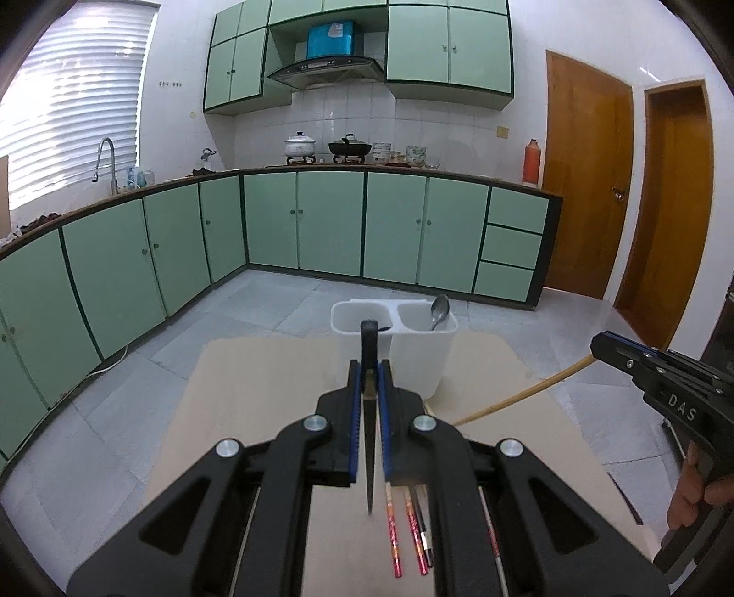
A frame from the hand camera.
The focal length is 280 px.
Tell me if the spot at pixel x=530, y=267 is nearer to the camera than 80 centimeters. True or false?
False.

Tell me if the spot at pixel x=235, y=120 is nearer to the camera than 380 centimeters. True or false?
True.

Tell me if the spot at pixel x=539, y=453 is nearer to the camera than 68 centimeters. True or false?
True.

Tell me if the spot at pixel x=366, y=337 is nearer to the camera than 7 centimeters. True or false?
False.

Tell me if the spot at pixel x=157, y=254 is nearer to the camera than 80 centimeters. True or false?
False.

Tell me if the spot at pixel x=275, y=161 is nearer to the camera than 500 centimeters. True or false?
True.

How far into the scene is the spot at pixel x=550, y=100, counting from the camera? Give it in cm. Round it. Tell me briefly.
Looking through the camera, the spot at pixel x=550, y=100 is about 138 centimeters away.

